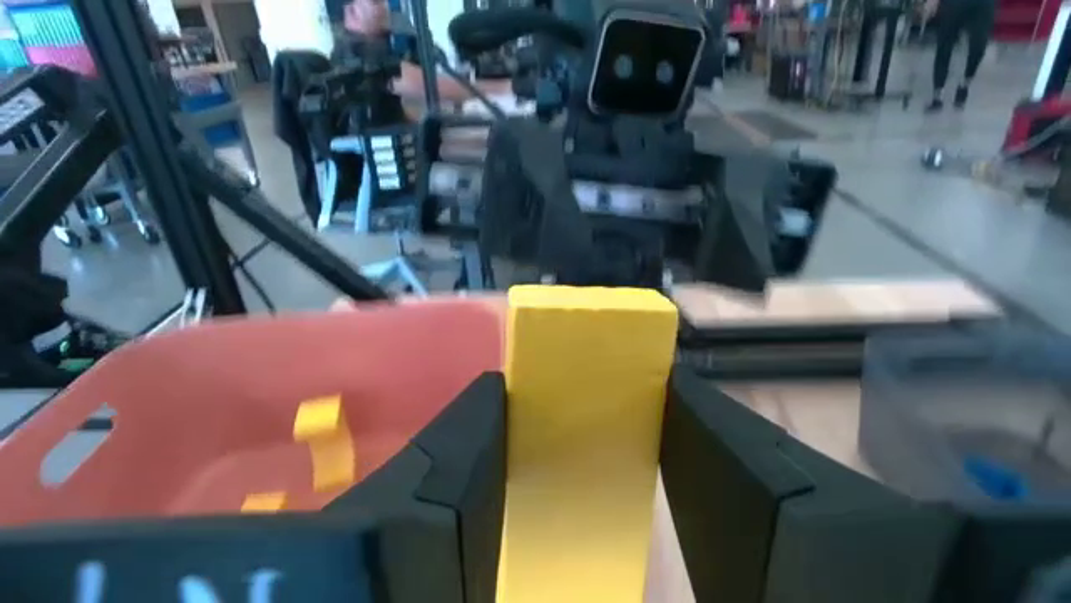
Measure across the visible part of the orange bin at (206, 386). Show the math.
Physical size ≈ 12.8 cm
Edge pixels: (241, 320), (256, 492)
Apparent size = sqrt((256 - 241)^2 + (492 - 320)^2) = 173 px
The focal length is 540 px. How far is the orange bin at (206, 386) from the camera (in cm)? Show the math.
Depth = focal length * physical size / apparent size = 540 * 12.8 / 173 = 40.0 cm
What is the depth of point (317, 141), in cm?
170.4
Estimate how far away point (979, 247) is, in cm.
247.9
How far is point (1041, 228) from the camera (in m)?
2.634
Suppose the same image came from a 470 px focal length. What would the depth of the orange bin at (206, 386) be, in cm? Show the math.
Depth = focal length * physical size / apparent size = 470 * 12.8 / 173 = 34.8 cm
